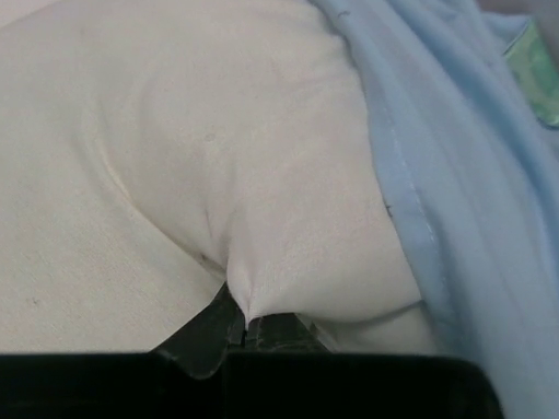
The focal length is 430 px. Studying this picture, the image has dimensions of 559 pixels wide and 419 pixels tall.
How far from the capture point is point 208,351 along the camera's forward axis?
0.079 m

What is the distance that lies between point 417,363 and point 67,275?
0.253 m

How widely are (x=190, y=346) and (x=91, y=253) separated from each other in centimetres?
19.5

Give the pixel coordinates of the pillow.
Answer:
(149, 186)

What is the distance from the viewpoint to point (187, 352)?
7.8 centimetres

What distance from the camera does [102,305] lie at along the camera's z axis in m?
0.240

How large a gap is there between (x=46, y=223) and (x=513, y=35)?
0.460 metres

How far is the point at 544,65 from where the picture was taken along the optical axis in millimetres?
436

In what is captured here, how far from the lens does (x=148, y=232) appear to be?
10.11 inches

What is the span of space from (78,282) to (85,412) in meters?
0.239

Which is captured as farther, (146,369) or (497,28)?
(497,28)

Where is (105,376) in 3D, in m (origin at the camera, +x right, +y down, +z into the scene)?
(-0.014, 0.013, 0.033)

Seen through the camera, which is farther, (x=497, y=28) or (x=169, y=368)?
(x=497, y=28)

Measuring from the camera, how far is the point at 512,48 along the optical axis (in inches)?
17.04

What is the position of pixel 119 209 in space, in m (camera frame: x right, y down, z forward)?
(-0.098, 0.000, 0.261)

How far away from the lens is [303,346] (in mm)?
82

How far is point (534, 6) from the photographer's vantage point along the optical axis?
1.502 feet
